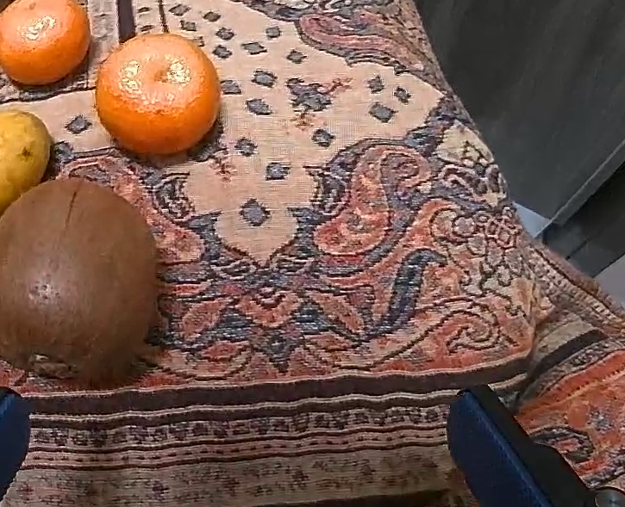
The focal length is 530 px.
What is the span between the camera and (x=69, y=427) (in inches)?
5.95

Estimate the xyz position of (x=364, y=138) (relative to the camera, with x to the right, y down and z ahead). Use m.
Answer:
(0.022, -0.048, 0.220)

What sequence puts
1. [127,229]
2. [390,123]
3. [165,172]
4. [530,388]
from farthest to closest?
[390,123]
[165,172]
[530,388]
[127,229]

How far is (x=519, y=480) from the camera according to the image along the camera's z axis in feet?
0.270

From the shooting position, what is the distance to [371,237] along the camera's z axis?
199mm

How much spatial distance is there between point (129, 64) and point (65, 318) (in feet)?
0.322

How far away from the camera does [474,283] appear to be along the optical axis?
19.7cm

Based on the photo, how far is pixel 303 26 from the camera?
0.811ft

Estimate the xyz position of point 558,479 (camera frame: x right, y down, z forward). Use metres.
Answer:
(0.043, 0.038, 0.079)

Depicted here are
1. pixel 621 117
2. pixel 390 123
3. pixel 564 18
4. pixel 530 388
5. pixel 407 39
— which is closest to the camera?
pixel 530 388

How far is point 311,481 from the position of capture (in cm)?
15.7

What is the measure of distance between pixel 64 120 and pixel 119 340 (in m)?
0.119

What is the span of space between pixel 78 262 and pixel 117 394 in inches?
2.01

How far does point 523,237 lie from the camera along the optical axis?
0.215 meters

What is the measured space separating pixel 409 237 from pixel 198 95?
9.4cm

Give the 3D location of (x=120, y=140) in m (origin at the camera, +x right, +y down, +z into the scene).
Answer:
(-0.071, -0.042, 0.187)

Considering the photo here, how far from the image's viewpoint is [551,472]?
81 millimetres

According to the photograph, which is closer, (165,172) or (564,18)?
(165,172)

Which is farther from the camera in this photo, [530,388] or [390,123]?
[390,123]

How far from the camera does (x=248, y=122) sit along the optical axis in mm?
215

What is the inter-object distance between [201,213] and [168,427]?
7.9 cm

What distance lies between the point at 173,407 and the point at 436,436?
3.45 inches

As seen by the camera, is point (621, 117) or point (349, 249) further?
point (621, 117)
